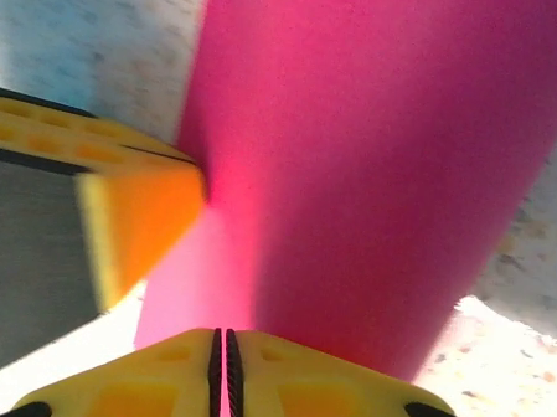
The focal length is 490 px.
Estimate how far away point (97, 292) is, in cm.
10.9
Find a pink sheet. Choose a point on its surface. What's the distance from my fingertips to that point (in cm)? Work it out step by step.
Where the fingertips would meet: at (224, 351), depth ≈ 9.3 cm
Pink sheet: at (405, 42), depth ≈ 9.2 cm
Ahead = object depth - fingertip depth = 9.2 - 9.3 = -0.1 cm
Right of the fingertips ≈ 3.4 cm
Down from the fingertips ≈ -5.9 cm
Total distance = sqrt(ahead^2 + right^2 + down^2) = sqrt((-0.1)^2 + 3.4^2 + (-5.9)^2) = 6.8 cm
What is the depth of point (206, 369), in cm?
7.2
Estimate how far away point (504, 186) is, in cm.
8.9
